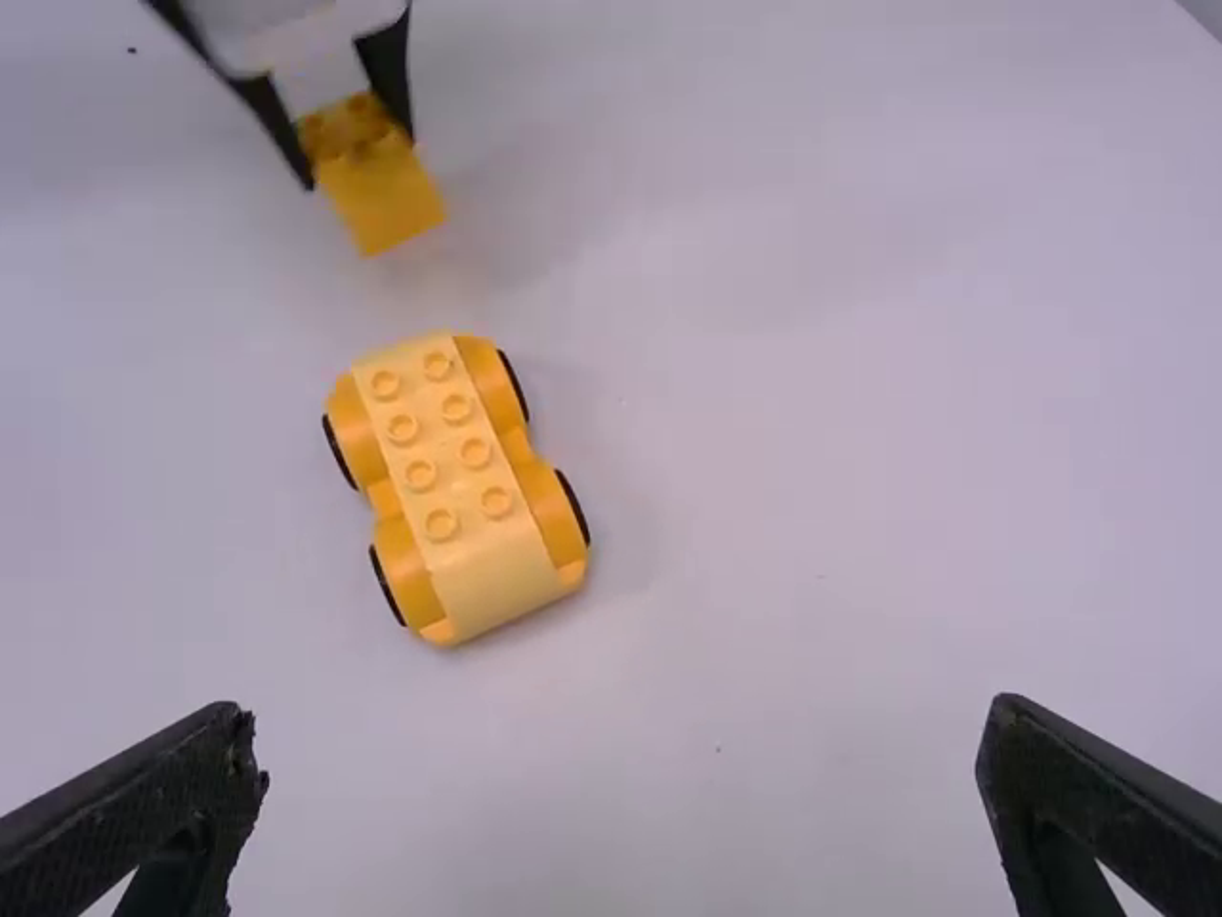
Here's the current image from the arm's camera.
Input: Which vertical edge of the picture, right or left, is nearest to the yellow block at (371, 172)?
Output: Left
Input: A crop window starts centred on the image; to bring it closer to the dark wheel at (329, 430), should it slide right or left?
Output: Left
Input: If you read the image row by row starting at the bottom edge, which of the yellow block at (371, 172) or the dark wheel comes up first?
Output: The dark wheel
